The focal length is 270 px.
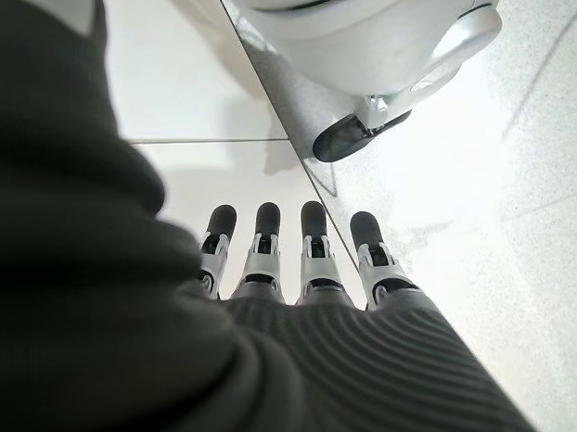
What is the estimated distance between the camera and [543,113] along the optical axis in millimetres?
429

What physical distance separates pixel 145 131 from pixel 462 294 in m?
0.57

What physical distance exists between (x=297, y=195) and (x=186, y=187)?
22.4 cm

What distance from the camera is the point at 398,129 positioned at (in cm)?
49.5

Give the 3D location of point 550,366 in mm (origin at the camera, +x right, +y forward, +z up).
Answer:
(456, 502, -263)

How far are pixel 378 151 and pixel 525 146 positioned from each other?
211 millimetres

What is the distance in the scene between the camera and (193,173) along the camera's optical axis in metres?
0.22

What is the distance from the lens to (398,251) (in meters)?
0.54

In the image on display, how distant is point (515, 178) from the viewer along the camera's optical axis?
0.46m

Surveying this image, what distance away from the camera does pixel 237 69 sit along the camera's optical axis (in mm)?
430

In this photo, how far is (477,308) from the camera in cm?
52.1

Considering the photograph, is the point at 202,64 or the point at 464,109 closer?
the point at 202,64

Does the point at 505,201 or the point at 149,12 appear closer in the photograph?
the point at 149,12

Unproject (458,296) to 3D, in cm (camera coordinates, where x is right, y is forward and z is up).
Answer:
(30.7, 52.6, -14.6)

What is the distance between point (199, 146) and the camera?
0.810 ft

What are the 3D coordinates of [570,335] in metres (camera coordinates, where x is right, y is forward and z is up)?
(0.470, 0.483, -0.200)

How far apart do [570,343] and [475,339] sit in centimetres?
14.2

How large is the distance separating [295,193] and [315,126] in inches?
7.51

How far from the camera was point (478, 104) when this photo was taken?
452 mm

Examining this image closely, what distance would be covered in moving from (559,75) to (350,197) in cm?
34.2
